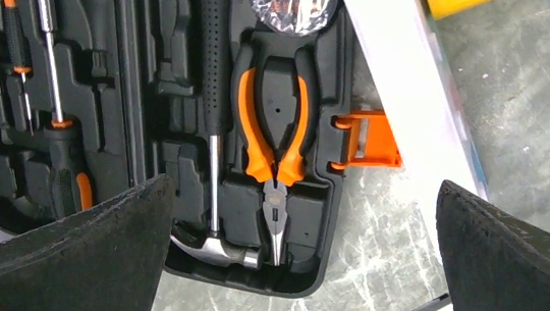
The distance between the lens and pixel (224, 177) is 12.6 inches.
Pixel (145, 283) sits 5.1 inches from the camera.
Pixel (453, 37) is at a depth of 10.1 inches.
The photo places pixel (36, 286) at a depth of 3.2 inches.
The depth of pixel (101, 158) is 13.7 inches.
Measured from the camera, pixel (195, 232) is 13.7 inches away.
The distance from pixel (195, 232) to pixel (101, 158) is 3.6 inches.
